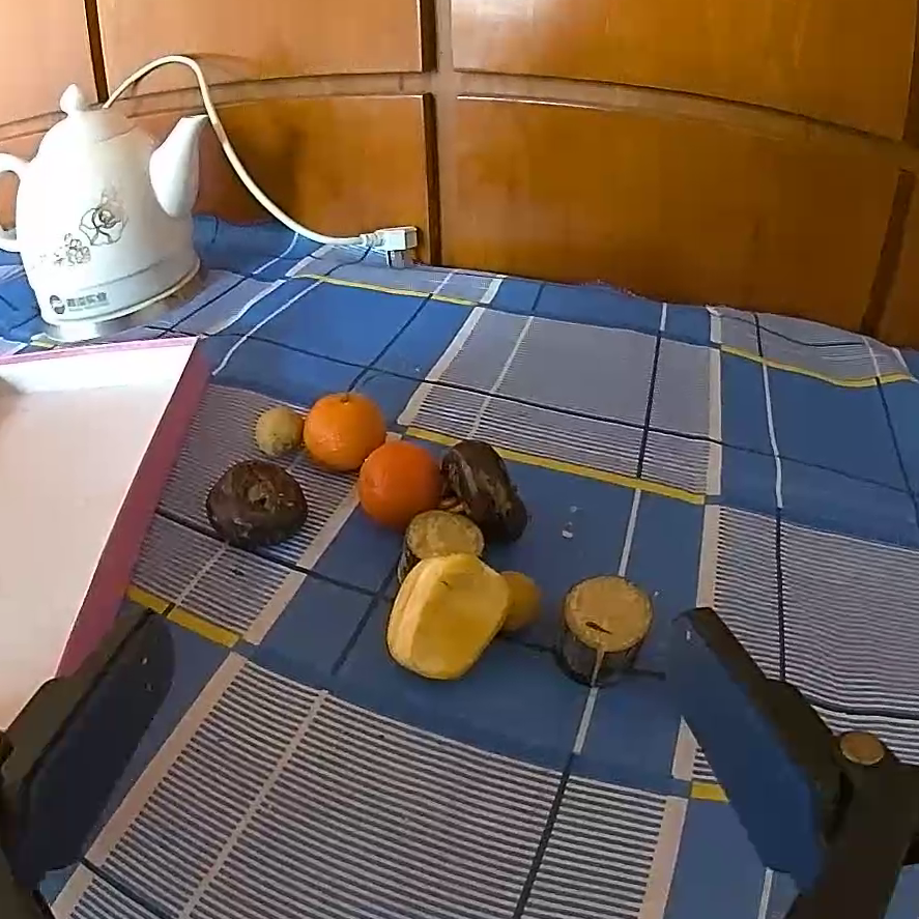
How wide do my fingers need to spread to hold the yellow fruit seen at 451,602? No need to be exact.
4 cm.
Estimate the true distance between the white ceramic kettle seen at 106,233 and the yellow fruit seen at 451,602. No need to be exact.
37 cm.
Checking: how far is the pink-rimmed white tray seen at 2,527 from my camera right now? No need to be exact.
28 cm.
